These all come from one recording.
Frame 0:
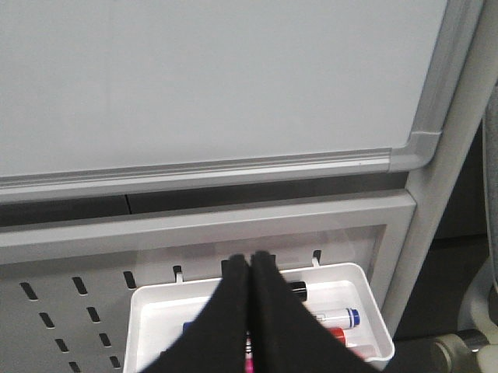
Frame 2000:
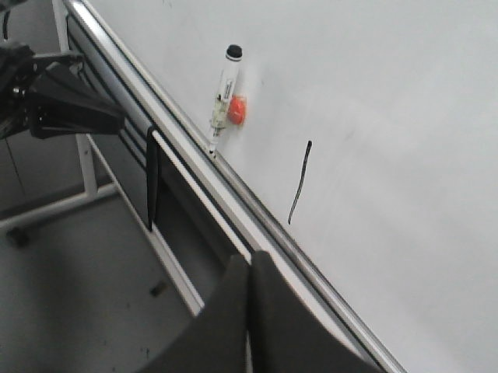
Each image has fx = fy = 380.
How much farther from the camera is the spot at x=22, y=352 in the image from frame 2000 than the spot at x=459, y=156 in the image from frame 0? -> 78.0 cm.
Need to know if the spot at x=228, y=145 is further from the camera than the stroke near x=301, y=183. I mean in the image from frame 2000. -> Yes.
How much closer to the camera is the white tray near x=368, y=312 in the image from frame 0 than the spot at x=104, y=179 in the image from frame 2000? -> 102.8 cm.
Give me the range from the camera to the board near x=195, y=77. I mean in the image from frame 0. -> 21.3 cm.
